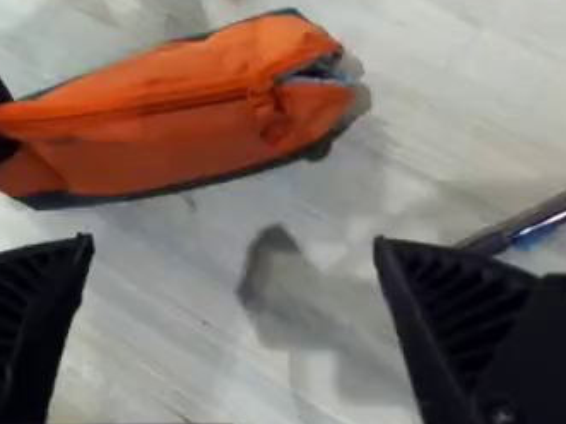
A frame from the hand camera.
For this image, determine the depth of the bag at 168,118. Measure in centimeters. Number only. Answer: 30.2
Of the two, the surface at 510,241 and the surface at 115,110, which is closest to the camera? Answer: surface at 115,110
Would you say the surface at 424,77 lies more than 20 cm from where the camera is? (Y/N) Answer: Y
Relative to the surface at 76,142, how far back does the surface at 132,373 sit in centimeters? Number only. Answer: 8.5
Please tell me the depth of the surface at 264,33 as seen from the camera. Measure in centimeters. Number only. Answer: 31.2
